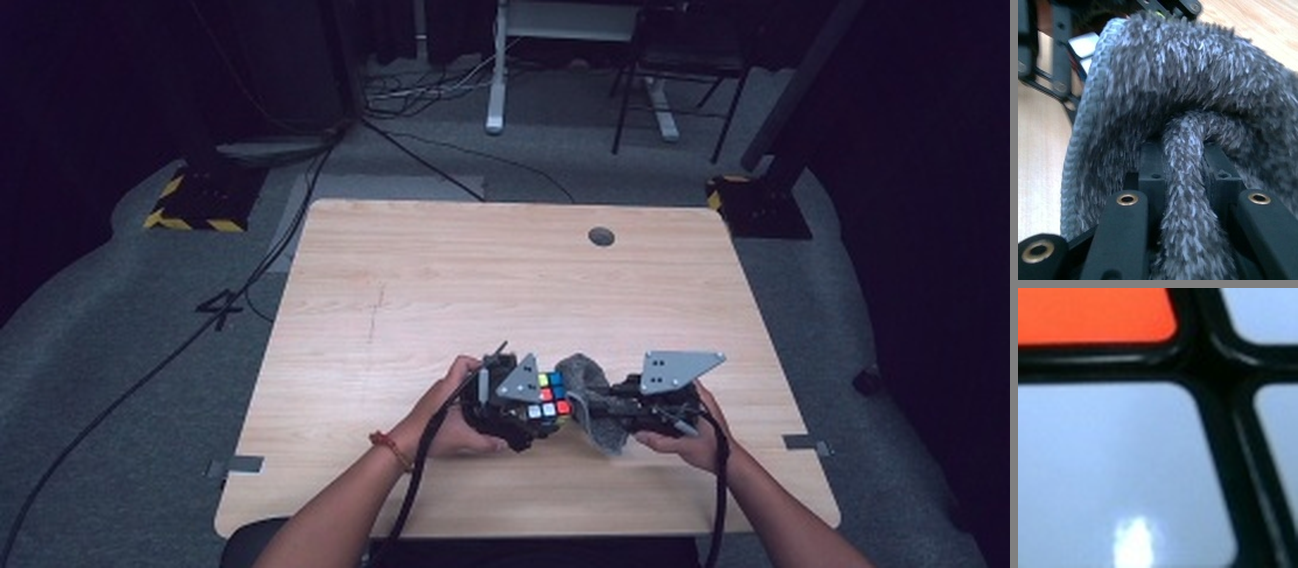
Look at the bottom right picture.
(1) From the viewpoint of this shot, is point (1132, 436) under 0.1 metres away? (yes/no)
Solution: Yes.
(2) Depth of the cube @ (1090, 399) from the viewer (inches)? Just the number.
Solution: 2.2
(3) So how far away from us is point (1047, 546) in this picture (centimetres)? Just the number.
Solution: 4.7
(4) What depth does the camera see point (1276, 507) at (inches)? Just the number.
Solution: 2.1
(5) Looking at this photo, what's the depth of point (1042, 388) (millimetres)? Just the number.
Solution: 55
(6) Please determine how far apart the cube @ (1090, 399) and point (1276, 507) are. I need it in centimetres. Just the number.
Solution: 1.8
